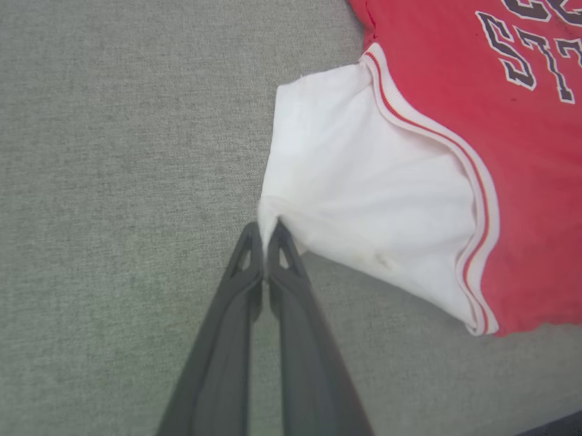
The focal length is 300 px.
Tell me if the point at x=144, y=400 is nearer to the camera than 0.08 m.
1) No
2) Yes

1

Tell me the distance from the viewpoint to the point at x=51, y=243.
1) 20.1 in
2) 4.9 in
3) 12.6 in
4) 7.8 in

2

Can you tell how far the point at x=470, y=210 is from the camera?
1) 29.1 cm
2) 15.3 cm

2

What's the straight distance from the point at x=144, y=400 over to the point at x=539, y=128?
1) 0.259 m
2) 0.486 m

1

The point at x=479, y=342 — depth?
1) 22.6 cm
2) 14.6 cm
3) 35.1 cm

2

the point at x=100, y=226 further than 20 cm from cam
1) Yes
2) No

2

